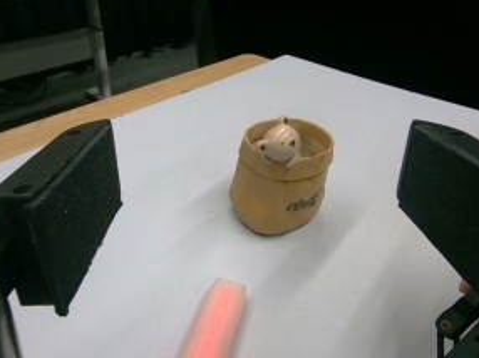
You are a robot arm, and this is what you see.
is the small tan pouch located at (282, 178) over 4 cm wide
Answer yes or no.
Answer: yes
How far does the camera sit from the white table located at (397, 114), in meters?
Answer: 0.536 m
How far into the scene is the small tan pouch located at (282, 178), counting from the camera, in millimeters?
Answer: 283 mm
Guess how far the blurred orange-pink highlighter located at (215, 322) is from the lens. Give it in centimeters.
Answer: 23.2 cm
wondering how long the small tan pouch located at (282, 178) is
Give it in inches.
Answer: 4.3 in
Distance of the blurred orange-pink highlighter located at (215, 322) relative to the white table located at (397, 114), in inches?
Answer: 16.9 in
